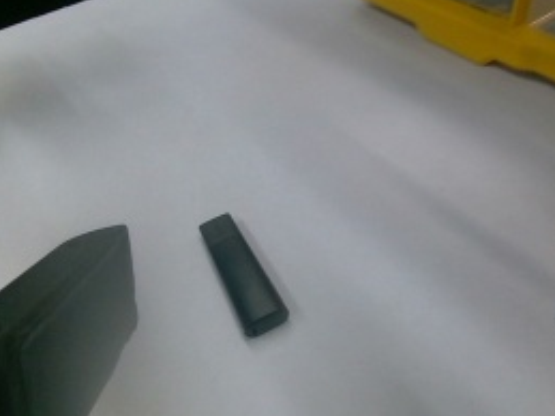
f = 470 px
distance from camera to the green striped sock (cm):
Not found.
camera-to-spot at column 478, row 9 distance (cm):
26.7
